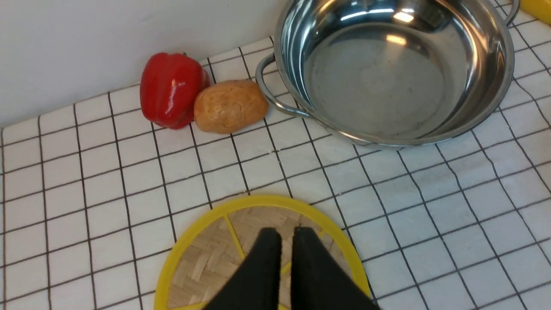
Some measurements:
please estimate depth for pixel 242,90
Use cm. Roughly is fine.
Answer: 46 centimeters
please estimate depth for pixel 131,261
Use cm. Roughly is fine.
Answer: 44 centimeters
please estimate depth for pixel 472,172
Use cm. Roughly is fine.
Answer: 47 centimeters
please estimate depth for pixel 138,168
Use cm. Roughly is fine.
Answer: 49 centimeters
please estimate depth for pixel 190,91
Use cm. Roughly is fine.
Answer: 47 centimeters
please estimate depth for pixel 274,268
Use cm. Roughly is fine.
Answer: 9 centimeters
